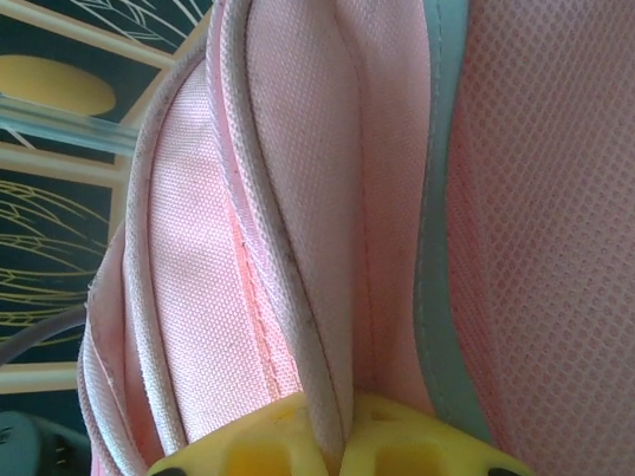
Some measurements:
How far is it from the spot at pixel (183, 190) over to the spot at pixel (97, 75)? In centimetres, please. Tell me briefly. Around 69.6 cm, point to point.
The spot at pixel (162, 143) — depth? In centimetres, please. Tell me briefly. Maybe 10.5 cm.
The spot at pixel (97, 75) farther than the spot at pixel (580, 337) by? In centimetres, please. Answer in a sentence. It's 60.4 cm deeper.
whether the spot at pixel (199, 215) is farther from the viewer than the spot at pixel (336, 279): Yes.
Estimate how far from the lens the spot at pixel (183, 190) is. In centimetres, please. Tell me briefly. Roughly 10.2 cm.
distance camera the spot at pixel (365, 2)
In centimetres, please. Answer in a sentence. The depth is 9.0 cm.
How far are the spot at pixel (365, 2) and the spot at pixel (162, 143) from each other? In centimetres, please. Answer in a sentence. I'd say 5.3 cm.
